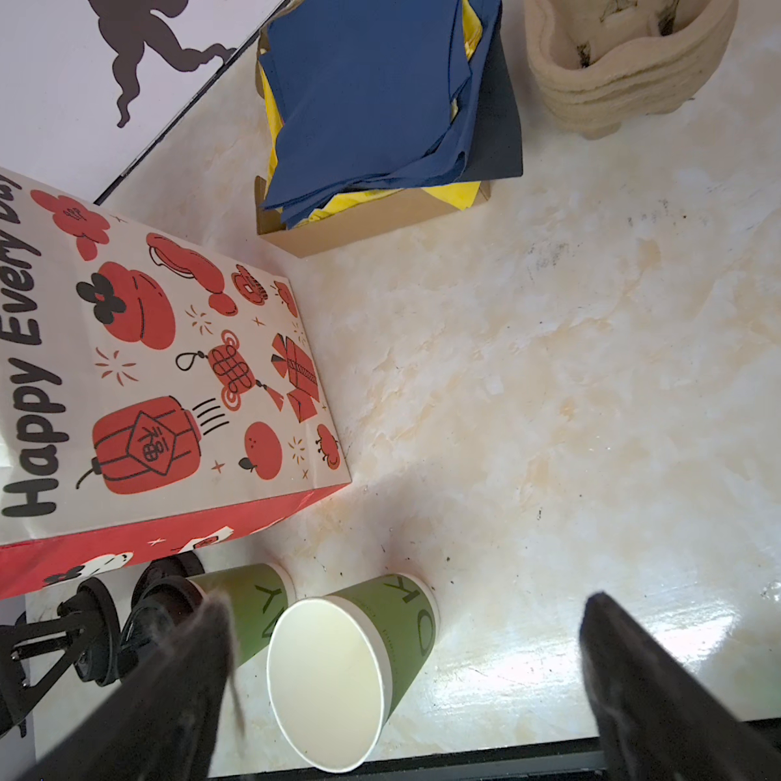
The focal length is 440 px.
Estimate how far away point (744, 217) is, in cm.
27.6
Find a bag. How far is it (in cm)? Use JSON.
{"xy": [90, 451], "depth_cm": 20.5}
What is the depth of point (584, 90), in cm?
25.6
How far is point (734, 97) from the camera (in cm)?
28.6
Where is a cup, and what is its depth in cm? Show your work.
Location: (354, 638)
Edge pixels: (278, 619), (403, 695)
Span in the image = √((403 − 278)² + (695 − 619)²) = 146 px
Physical span ≈ 8.7 cm
Depth = focal length × physical span / span in the image = 440 × 8.7 / 146 = 26.2 cm
